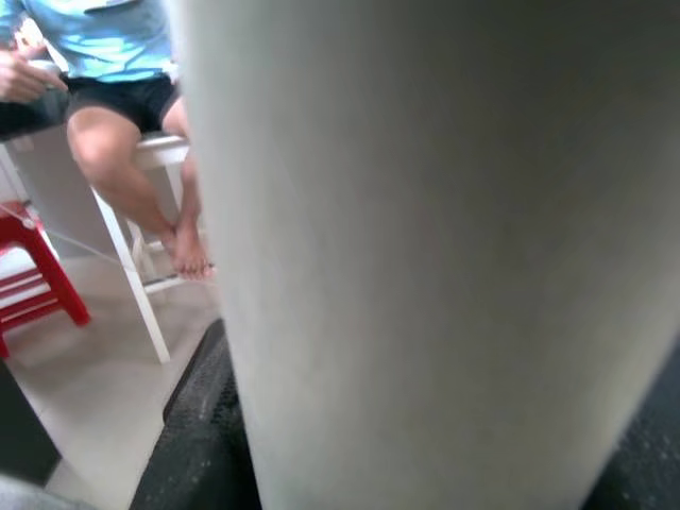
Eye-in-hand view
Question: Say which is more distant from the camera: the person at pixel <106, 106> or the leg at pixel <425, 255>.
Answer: Looks like the person.

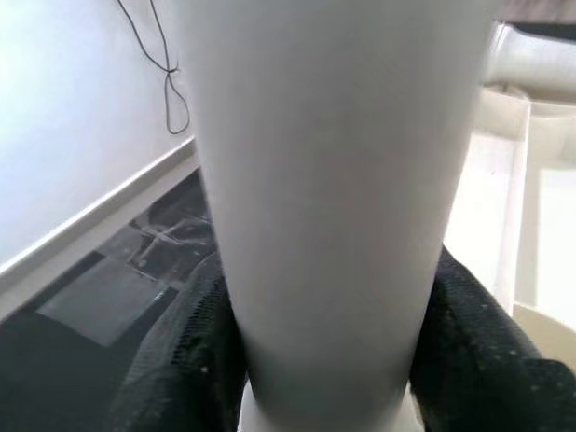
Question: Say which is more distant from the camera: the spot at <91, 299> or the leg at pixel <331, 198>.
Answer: Looks like the spot at <91, 299>.

